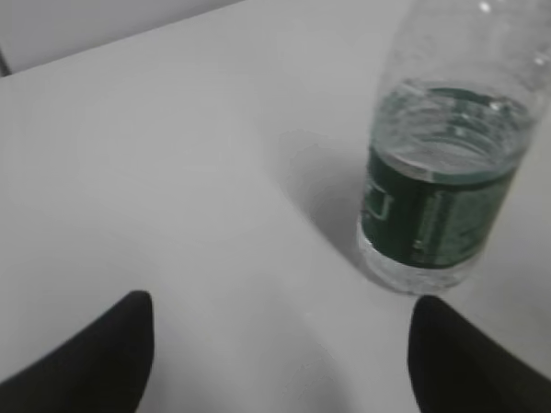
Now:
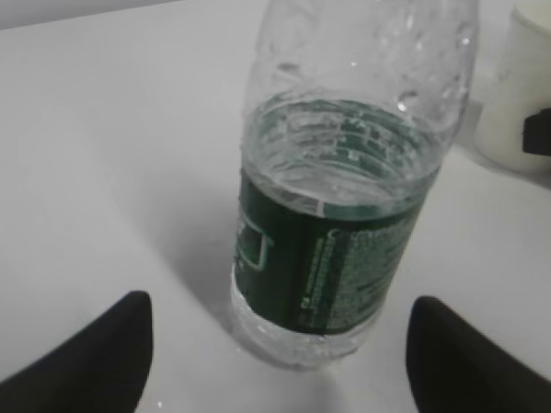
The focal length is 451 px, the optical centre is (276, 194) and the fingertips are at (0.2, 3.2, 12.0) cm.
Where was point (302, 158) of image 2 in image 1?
[417, 136]
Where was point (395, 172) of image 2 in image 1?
[495, 144]
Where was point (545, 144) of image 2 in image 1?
out of view
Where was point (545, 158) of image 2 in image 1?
out of view
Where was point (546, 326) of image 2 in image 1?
out of view
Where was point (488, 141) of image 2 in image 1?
out of view
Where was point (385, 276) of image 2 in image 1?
[483, 225]
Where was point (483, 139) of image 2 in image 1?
out of view
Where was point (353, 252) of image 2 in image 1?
[456, 207]
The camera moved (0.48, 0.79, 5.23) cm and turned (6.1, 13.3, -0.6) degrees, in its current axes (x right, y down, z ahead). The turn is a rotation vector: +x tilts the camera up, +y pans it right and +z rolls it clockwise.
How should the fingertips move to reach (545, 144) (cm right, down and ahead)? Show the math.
In image 1: out of view, so can't triangulate
Estimated depth ≈ 25.9 cm
Right of the camera ≈ 15.3 cm
Down from the camera ≈ -2.8 cm
From the fingertips = (right, down, depth) - fingertips = (15.3, -2.8, 25.9) - (0.2, 3.2, 12.0) = (15.1, -6.0, 13.9) cm
Is that point where the fingertips would close? no
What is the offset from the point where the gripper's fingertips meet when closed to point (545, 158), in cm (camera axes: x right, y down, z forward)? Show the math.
In image 1: out of view, so can't triangulate
Estimated depth ≈ 28.3 cm
Right of the camera ≈ 16.6 cm
Down from the camera ≈ -2.2 cm
From the fingertips = (right, down, depth) - fingertips = (16.6, -2.2, 28.3) - (0.2, 3.2, 12.0) = (16.4, -5.4, 16.3) cm
Is that point where the fingertips would close? no
